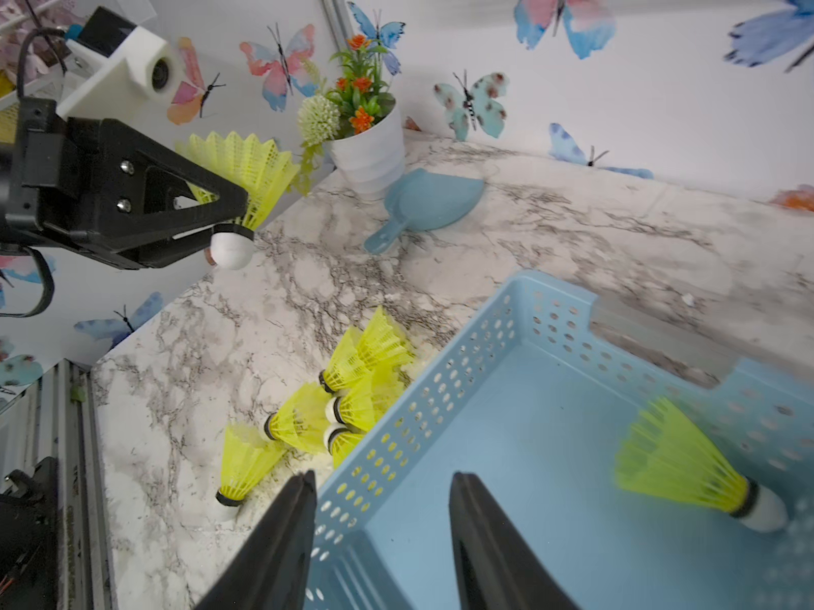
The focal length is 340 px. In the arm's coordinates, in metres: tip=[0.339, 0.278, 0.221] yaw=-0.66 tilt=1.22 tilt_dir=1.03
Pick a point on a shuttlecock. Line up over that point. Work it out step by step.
Shuttlecock: pixel (247, 163)
Going straight down, the gripper lands at: (463, 585)
Error right in the picture ≈ -0.074 m
Error up in the picture ≈ 0.172 m
Picture right, in the arm's axes = (cos(yaw), sin(yaw)) = (cos(-0.66), sin(-0.66)) = (0.790, -0.613)
Picture up, in the arm's axes = (-sin(yaw), cos(yaw)) = (0.613, 0.790)
Move = error right * picture right + error up * picture up = -0.074 * (0.790, -0.613) + 0.172 * (0.613, 0.790) = (0.047, 0.181) m
Target = tip + move = (0.339, 0.278) + (0.047, 0.181) = (0.386, 0.459) m
Length of the move = sqrt(0.047^2 + 0.181^2) = 0.187 m
Lined up before the move (within 0.02 m)? 0.187 >= 0.02, so no
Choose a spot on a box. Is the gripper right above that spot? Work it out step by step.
Box: pixel (463, 343)
Going straight down, the gripper lands at: (463, 585)
Error right in the picture ≈ 0.032 m
Error up in the picture ≈ 0.141 m
Picture right, in the arm's axes = (cos(yaw), sin(yaw)) = (cos(-0.66), sin(-0.66)) = (0.790, -0.613)
Picture up, in the arm's axes = (-sin(yaw), cos(yaw)) = (0.613, 0.790)
Move = error right * picture right + error up * picture up = 0.032 * (0.790, -0.613) + 0.141 * (0.613, 0.790) = (0.112, 0.092) m
Target = tip + move = (0.339, 0.278) + (0.112, 0.092) = (0.451, 0.370) m
Length of the move = sqrt(0.112^2 + 0.092^2) = 0.145 m
Lined up (within 0.02 m)? 0.145 >= 0.02, so no
